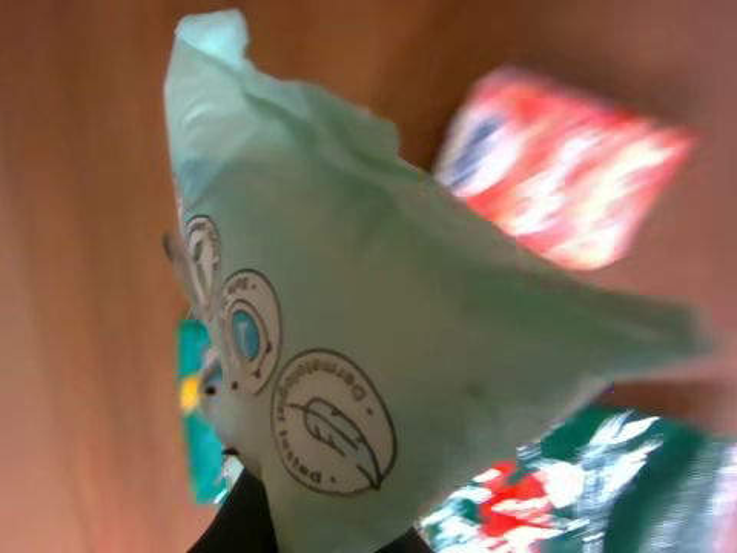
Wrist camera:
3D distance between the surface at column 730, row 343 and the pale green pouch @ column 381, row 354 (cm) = 20
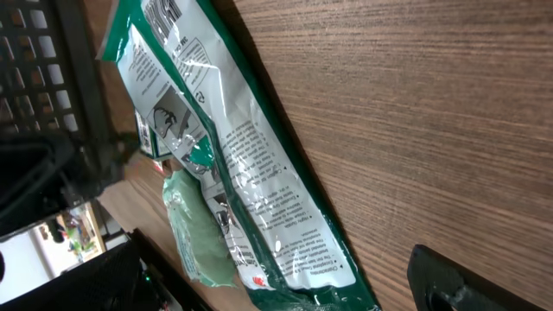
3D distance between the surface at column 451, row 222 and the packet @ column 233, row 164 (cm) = 13
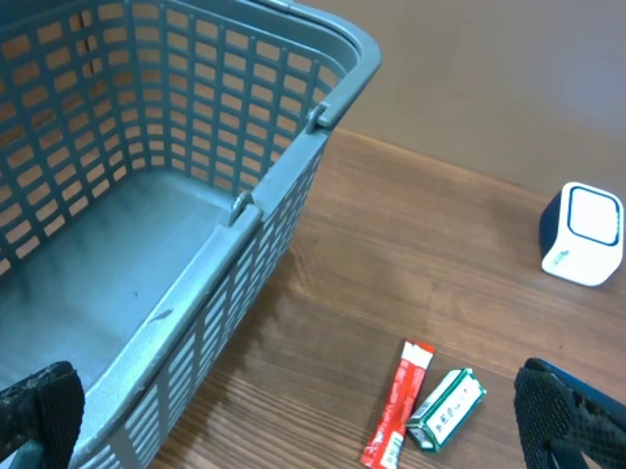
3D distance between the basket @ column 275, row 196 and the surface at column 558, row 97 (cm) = 59
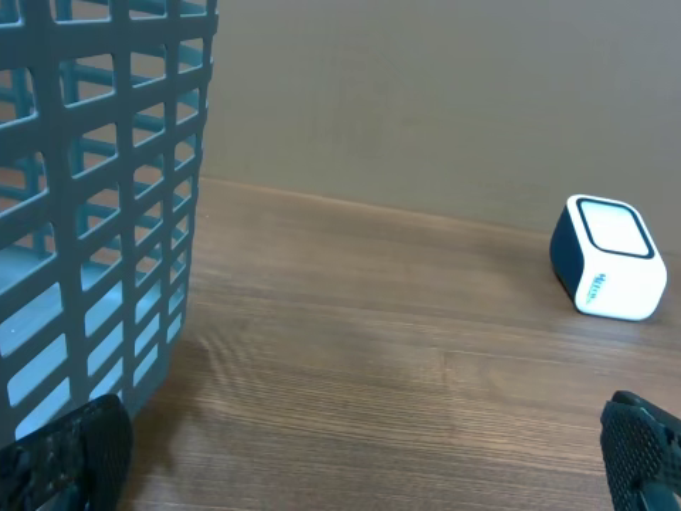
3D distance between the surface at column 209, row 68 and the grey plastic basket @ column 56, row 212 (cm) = 12
